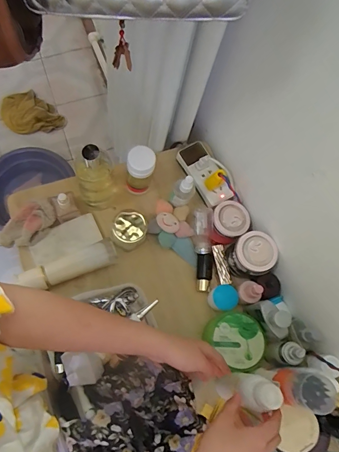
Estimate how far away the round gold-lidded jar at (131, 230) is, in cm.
65.1
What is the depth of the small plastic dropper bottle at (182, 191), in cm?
64.2
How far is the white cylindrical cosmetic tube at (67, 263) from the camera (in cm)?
64.2
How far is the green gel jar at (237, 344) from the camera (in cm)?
61.3
